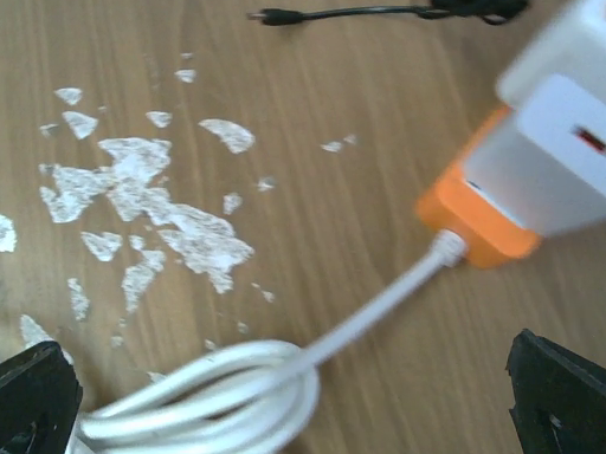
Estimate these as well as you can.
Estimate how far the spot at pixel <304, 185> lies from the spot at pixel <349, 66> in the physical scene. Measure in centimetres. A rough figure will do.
7
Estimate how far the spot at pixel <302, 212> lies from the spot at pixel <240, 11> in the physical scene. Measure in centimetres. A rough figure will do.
12
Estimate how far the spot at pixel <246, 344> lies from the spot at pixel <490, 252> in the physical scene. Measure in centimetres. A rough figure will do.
11
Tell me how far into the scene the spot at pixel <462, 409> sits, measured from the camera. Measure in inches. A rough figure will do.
8
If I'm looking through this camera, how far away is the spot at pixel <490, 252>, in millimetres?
203
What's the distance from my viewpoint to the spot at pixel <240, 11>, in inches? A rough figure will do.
10
